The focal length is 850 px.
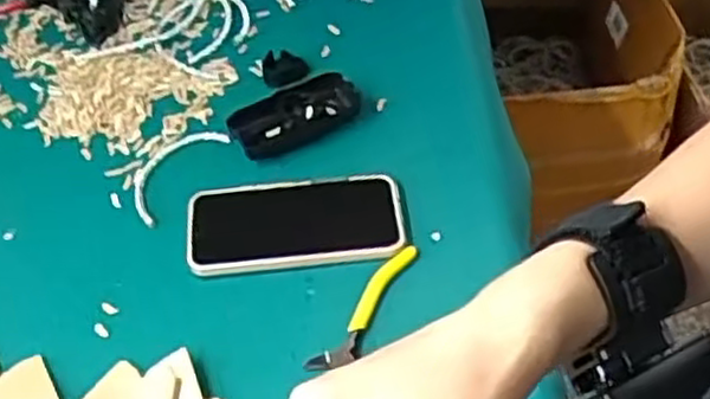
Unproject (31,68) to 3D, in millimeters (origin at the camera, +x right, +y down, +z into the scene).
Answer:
(-309, -125, 804)

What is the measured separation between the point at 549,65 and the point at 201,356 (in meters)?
1.197

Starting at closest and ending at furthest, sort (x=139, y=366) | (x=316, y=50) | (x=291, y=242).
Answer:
(x=139, y=366), (x=291, y=242), (x=316, y=50)

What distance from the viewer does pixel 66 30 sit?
82.3 centimetres

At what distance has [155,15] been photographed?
0.827 metres

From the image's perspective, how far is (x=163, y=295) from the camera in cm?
62.3

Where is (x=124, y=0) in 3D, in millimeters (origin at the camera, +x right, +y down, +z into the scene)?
(-228, -197, 840)

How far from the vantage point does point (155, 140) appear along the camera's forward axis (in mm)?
726

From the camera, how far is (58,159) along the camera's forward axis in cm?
71.7

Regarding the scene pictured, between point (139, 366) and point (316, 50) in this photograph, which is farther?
point (316, 50)

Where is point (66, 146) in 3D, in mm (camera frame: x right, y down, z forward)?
(-249, -46, 727)

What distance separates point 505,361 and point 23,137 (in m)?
0.572

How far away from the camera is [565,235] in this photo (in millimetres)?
332

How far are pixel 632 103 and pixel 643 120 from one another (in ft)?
0.136

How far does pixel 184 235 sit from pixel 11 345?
0.150 m

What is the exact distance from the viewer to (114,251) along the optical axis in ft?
2.152

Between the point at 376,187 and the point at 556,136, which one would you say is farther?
the point at 556,136

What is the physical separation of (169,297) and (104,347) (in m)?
0.058

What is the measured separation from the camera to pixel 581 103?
112.4 cm

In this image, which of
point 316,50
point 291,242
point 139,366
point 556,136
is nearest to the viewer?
point 139,366

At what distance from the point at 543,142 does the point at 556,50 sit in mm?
584

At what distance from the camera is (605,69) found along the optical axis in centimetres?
152.9
